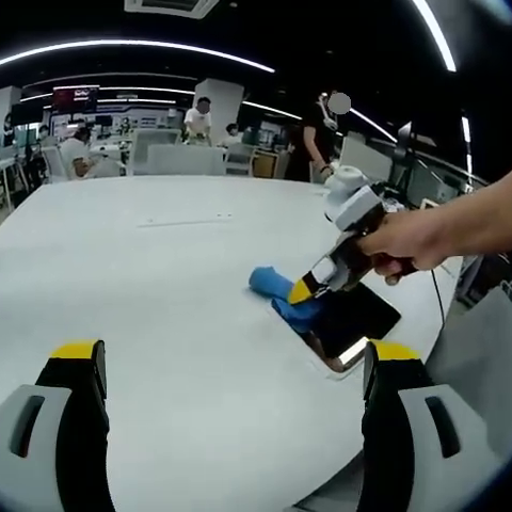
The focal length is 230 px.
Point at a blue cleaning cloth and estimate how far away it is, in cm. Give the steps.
Location: (271, 285)
Edges: (274, 309), (293, 284)
Apparent size = √((293 − 274)² + (309 − 284)²) = 31 px
Actual size ≈ 4.7 cm
Distance = focal length × actual size ÷ apparent size = 230 × 4.7 ÷ 31 = 34.9 cm
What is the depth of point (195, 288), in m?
0.371
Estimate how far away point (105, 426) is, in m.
0.060
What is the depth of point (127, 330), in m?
0.272
